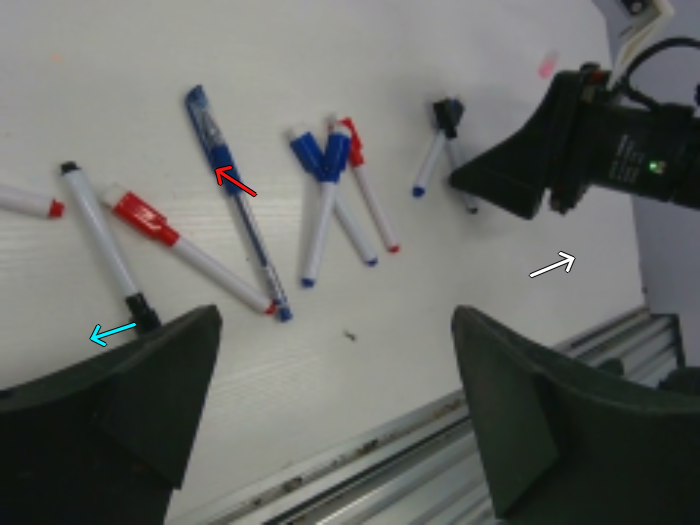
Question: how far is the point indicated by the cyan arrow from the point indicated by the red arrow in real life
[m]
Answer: Around 0.113 metres

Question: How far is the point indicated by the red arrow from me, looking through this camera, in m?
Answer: Around 0.252 metres

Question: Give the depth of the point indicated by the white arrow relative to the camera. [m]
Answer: Around 0.501 metres

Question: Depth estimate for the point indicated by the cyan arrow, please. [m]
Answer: Around 0.210 metres

